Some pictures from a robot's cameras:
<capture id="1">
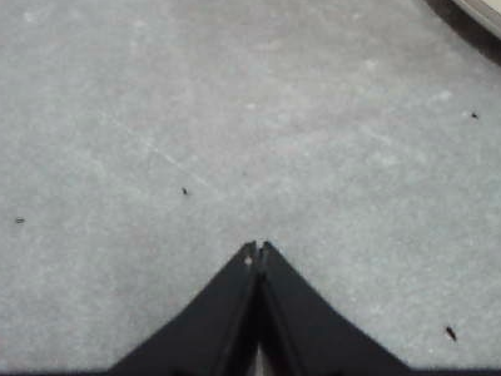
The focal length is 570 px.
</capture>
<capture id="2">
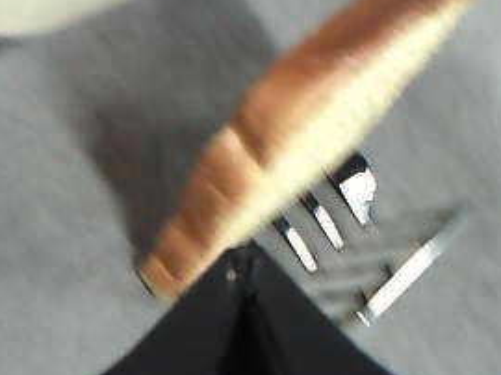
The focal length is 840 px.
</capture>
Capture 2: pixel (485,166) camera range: 434 mm.
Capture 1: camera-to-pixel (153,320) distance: 215 mm.
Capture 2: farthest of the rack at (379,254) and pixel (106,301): The rack at (379,254).
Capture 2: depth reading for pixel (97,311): 319 mm.
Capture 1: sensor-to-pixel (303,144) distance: 274 mm.
